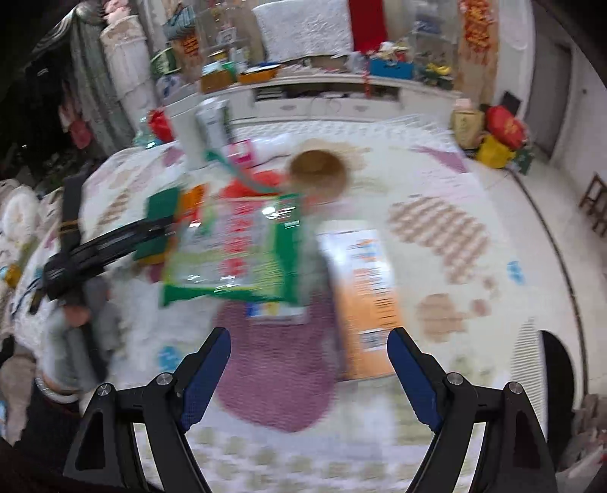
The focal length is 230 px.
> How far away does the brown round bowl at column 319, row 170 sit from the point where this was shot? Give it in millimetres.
Looks like 319 mm.
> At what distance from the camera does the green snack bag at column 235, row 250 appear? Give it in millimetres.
It's 181 mm away.
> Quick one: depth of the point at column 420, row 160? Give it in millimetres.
Roughly 335 mm.
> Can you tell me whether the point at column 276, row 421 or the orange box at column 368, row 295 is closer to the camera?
The point at column 276, row 421, I think.
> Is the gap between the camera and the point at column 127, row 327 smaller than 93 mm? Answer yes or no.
No.
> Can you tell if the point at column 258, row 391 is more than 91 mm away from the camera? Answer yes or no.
Yes.
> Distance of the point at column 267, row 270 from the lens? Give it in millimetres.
Roughly 174 mm.
